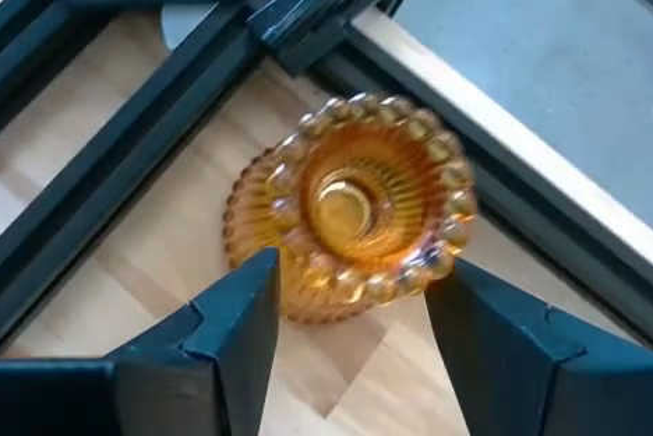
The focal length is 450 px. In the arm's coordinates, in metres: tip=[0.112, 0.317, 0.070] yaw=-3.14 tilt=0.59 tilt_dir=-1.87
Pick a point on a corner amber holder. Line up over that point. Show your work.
Corner amber holder: pixel (355, 197)
Where the gripper would land: (355, 267)
Gap right in the picture ≈ -0.003 m
Gap up in the picture ≈ 0.016 m
Picture right, in the arm's axes = (cos(yaw), sin(yaw)) = (cos(-3.14), sin(-3.14)) = (-1.000, -0.002)
Picture up, in the arm's axes = (-sin(yaw), cos(yaw)) = (0.002, -1.000)
Move = gap right × picture right + gap up × picture up = -0.003 × (-1.000, -0.002) + 0.016 × (0.002, -1.000) = (0.003, -0.016) m
New position = tip + move = (0.112, 0.317) + (0.003, -0.016) = (0.115, 0.301) m
Distance to move = √(0.003² + (-0.016)²) = 0.016 m
Lined up before the move (within 0.02 m)? 0.016 < 0.02, so yes
